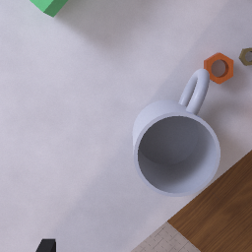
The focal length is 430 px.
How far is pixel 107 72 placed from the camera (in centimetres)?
40.8

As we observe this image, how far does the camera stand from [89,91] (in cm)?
41.1

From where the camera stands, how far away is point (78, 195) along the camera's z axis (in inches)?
16.85

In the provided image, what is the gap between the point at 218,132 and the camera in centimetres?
41.7

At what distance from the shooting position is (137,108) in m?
0.41

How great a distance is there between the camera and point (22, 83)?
410 mm

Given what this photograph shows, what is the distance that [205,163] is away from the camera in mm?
356

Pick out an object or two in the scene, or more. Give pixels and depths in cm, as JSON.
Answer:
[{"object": "nut", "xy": [227, 64], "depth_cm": 39.3}, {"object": "mug", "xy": [176, 143], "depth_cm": 41.5}]
